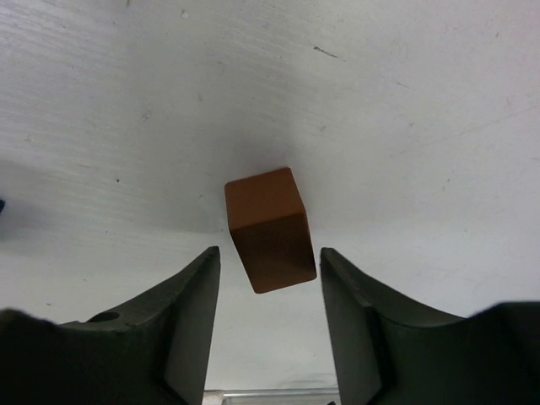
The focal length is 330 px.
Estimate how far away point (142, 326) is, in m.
0.062
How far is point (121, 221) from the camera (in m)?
0.144
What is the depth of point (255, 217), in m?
0.121
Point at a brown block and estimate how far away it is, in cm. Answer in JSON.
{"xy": [268, 228], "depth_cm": 12.1}
